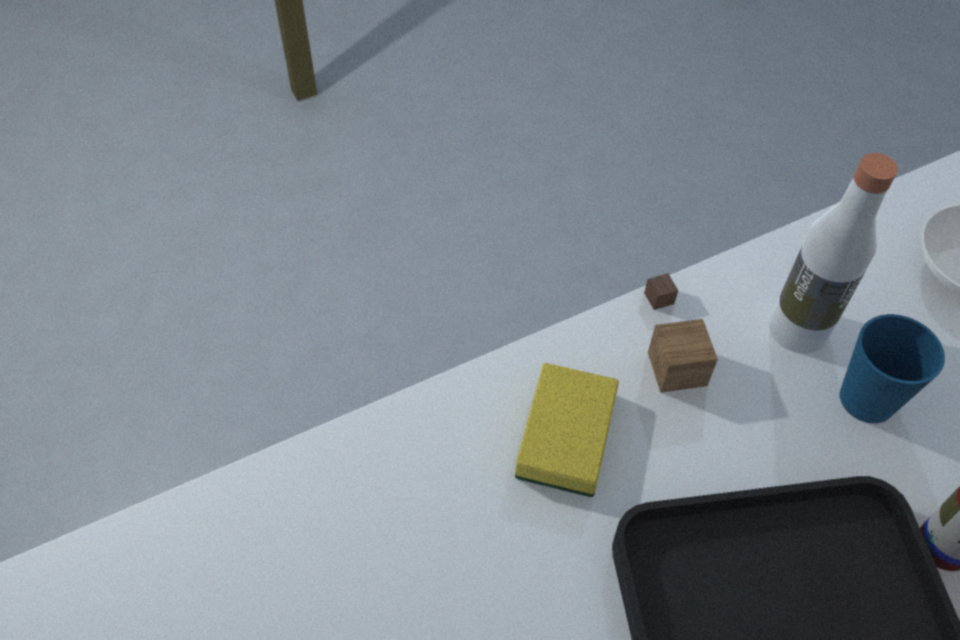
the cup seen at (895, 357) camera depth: 0.904 m
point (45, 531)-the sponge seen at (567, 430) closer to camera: the sponge seen at (567, 430)
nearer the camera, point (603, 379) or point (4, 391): point (603, 379)
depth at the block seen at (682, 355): 0.894 m
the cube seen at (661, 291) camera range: 0.967 m
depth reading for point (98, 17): 2.303 m
